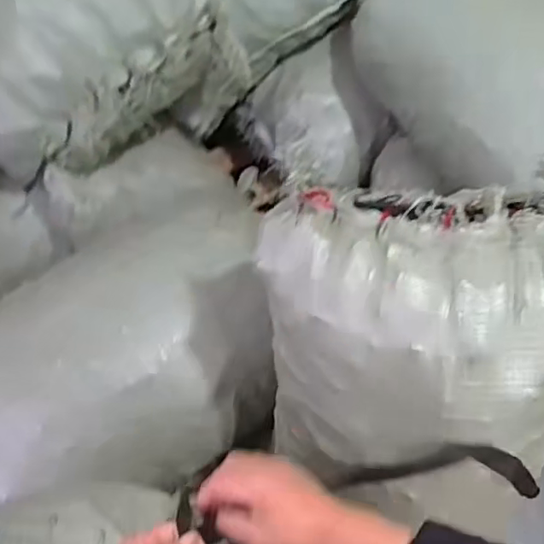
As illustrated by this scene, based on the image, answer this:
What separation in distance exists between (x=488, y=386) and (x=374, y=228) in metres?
0.22

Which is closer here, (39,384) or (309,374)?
(309,374)

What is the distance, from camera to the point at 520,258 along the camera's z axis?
2.105ft

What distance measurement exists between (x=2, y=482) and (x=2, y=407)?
0.11 meters

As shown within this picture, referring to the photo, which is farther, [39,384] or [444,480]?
[39,384]

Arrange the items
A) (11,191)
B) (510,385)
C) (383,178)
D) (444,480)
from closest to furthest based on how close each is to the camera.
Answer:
1. (510,385)
2. (444,480)
3. (11,191)
4. (383,178)

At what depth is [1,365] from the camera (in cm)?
89.1

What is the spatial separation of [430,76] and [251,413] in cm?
73.7

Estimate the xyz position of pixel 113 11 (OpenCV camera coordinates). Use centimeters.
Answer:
(-24.3, -40.0, 98.1)

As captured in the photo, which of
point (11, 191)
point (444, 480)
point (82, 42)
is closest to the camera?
point (444, 480)

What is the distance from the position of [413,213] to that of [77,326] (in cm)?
54.0

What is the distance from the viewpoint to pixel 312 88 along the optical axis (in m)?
1.39

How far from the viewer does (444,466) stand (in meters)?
0.67

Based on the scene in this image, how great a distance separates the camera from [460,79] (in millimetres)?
1102

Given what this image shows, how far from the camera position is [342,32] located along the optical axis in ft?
4.58

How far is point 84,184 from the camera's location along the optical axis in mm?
1151

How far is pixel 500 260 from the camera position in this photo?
0.64 metres

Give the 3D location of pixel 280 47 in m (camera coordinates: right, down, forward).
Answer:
(0.026, -0.486, 1.341)

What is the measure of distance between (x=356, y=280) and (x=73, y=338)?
49.1 centimetres

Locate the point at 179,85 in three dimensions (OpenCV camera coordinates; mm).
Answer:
(-169, -345, 1160)

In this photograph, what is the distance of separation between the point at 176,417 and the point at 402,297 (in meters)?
0.52

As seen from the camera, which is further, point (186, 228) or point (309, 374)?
point (186, 228)

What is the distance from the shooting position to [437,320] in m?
0.61
